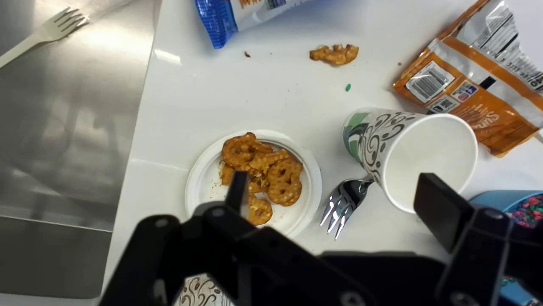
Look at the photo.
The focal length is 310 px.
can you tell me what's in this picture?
a black gripper is over a white table with a plate of pretzel-like snacks, a patterned paper cup, a fork, snack bags and a blue container, next to a metal surface with a white fork on it.

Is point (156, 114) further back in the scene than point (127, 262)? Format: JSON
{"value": true}

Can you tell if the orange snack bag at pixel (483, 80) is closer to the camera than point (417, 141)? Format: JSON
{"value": false}

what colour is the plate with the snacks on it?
white

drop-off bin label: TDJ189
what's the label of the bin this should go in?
TDJ189

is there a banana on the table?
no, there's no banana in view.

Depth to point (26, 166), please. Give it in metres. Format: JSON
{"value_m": 0.452}

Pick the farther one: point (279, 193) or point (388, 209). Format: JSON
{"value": "point (388, 209)"}

